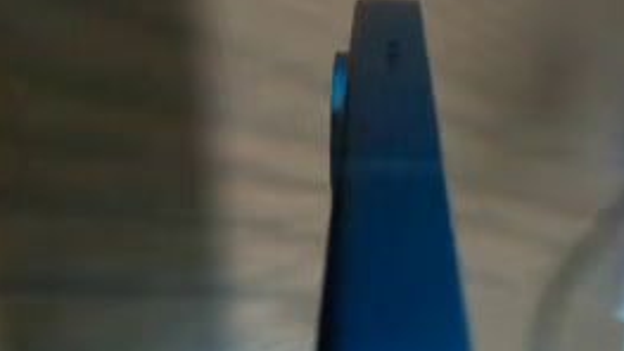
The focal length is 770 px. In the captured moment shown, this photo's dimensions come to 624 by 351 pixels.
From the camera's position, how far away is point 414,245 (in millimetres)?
72

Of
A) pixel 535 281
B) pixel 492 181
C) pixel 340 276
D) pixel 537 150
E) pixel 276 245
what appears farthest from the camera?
pixel 535 281

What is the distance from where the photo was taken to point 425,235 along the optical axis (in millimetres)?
73

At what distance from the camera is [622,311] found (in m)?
0.52

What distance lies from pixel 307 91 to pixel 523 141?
0.446 feet

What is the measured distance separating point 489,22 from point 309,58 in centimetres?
8.6

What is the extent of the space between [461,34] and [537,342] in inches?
8.24

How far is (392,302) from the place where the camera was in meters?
0.07

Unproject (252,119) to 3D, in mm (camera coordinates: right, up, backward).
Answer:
(-12, 11, -161)

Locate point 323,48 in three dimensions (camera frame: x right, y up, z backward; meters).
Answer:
(0.003, 0.028, -0.171)

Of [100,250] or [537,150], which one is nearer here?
[100,250]

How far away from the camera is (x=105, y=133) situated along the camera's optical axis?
0.436 ft

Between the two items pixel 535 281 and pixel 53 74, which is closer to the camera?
pixel 53 74

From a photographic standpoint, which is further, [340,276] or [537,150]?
[537,150]

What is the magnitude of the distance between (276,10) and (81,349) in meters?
0.07

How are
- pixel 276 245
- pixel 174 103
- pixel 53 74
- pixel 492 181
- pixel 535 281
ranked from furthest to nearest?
pixel 535 281
pixel 492 181
pixel 276 245
pixel 174 103
pixel 53 74

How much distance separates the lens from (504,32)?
9.51 inches

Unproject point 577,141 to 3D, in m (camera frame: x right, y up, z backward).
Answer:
(0.118, 0.015, -0.333)

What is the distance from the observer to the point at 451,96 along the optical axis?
0.743 feet

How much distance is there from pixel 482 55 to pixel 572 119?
103mm

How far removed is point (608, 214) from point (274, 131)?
0.989ft

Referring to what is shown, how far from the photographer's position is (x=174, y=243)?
6.04 inches

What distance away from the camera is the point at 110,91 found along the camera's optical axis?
0.431 feet
